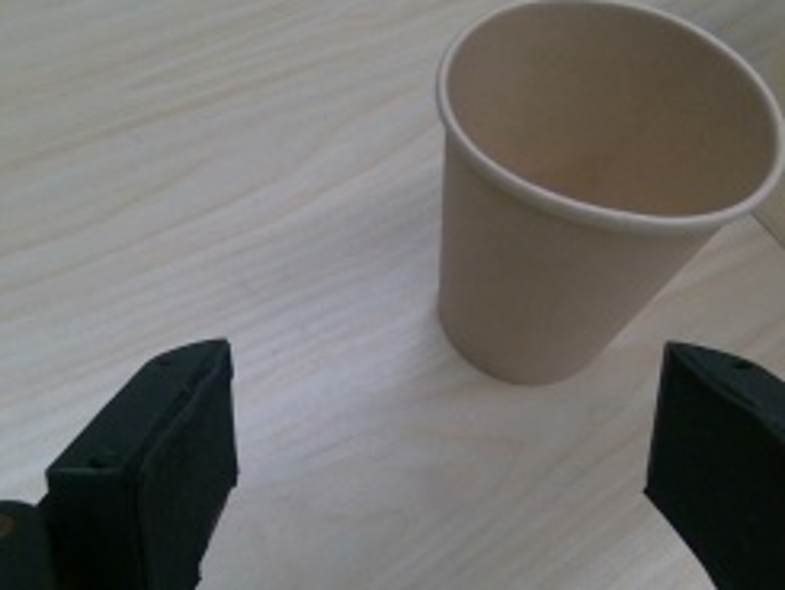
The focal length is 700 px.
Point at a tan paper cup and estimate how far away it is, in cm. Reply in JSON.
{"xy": [616, 142], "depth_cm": 19.1}
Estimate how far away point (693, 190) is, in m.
0.17
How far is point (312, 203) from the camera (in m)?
0.23
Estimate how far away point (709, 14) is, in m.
0.30
